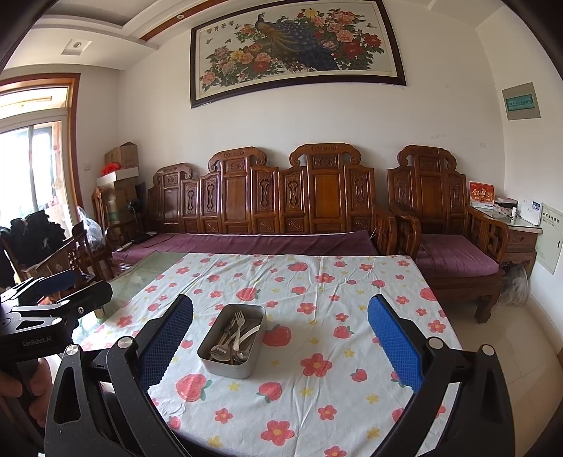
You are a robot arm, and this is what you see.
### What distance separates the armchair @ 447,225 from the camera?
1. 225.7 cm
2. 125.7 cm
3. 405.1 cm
2. 125.7 cm

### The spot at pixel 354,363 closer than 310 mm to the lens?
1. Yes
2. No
2. No

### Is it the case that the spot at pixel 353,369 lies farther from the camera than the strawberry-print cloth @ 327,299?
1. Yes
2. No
2. No

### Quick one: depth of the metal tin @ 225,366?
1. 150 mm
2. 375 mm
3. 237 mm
2. 375 mm

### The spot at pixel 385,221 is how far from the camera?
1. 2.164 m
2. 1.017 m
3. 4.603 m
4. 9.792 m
2. 1.017 m

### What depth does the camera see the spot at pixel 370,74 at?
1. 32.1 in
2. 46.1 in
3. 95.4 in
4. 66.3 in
2. 46.1 in

